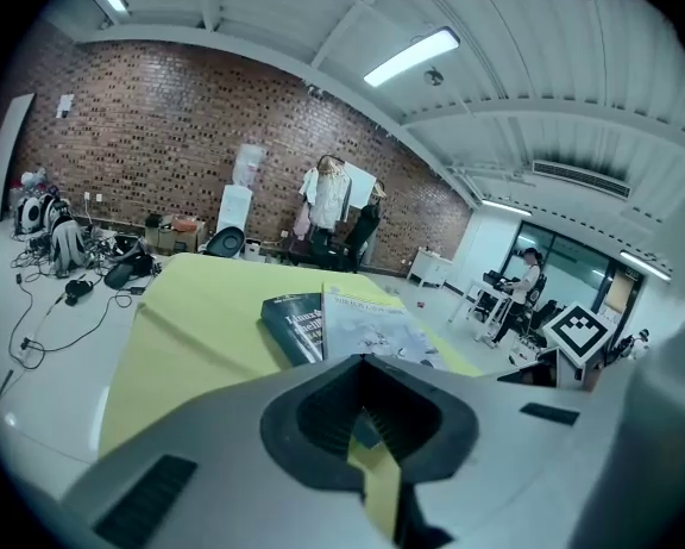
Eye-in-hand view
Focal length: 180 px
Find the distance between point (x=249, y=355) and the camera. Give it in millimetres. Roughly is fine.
~215 mm
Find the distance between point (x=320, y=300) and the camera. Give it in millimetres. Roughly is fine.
~326 mm
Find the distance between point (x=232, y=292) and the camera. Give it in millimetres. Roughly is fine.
~320 mm
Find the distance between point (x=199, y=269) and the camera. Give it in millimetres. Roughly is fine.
~338 mm
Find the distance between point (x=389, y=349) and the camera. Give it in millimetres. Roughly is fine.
~238 mm
